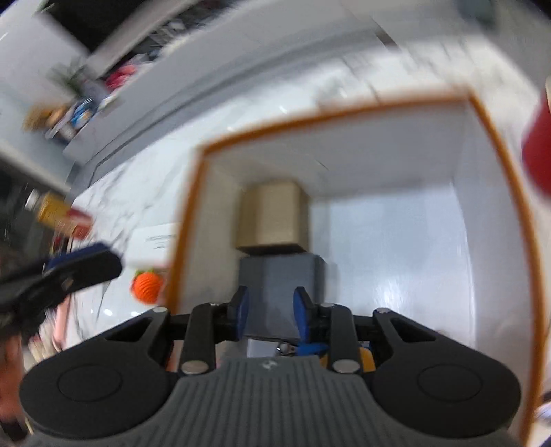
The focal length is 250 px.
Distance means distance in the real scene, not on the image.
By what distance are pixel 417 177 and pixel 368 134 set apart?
75 mm

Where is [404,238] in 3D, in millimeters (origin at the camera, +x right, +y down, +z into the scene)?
(115, 9, 205)

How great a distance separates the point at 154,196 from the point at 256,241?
0.269 m

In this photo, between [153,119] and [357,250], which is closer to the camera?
[357,250]

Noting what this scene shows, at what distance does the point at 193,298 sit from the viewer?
0.175 meters

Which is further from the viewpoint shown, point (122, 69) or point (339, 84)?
point (122, 69)

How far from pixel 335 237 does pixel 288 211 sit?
55 millimetres

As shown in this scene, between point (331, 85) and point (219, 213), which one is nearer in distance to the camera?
point (219, 213)

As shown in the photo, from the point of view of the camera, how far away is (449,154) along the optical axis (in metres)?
0.168

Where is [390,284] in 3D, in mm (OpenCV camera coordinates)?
(99, 47, 198)

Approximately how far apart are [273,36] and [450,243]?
1497mm

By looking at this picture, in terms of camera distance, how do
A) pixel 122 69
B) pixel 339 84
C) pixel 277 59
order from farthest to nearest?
pixel 122 69 > pixel 277 59 > pixel 339 84

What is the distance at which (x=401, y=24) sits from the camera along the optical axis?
873 millimetres

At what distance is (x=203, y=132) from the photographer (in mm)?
407

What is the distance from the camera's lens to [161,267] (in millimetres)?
297

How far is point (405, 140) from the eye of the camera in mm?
166

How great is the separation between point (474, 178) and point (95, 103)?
92.91 inches

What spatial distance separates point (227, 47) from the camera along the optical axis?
1238 millimetres

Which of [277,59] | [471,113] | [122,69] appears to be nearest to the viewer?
[471,113]

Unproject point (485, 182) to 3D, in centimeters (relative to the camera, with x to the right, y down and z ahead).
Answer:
(14.3, -3.1, 12.8)

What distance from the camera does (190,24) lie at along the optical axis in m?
1.220

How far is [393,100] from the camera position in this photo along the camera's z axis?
14.0 cm

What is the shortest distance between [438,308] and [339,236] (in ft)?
0.369
